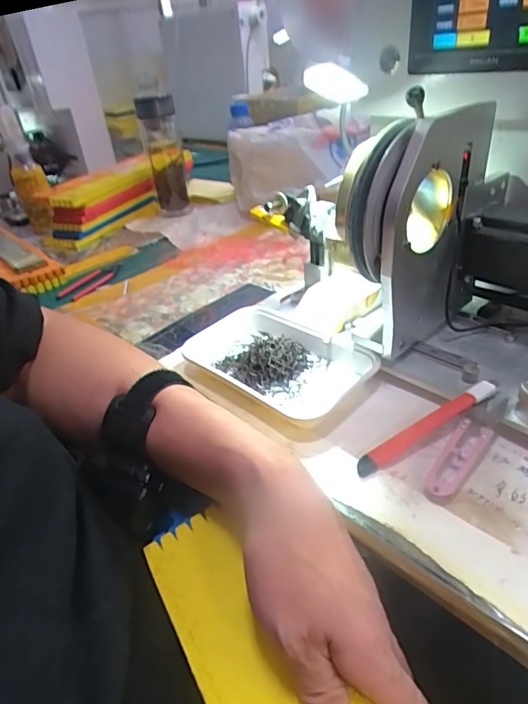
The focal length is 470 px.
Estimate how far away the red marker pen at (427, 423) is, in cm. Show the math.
Edges: (358, 473), (493, 383)
Physical size across the line of sight ~ 12.1 cm
Size in pixels = sqrt((493 - 358)**2 + (473 - 383)**2) = 162 px
Distance = focal length * physical size / size in pixels = 470 * 12.1 / 162 = 35.1 cm
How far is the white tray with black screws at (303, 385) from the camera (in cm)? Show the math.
Edges: (182, 347), (379, 364)
Physical size across the line of sight ~ 18.5 cm
Size in pixels = sqrt((379 - 182)**2 + (364 - 347)**2) = 198 px
Distance = focal length * physical size / size in pixels = 470 * 18.5 / 198 = 43.9 cm
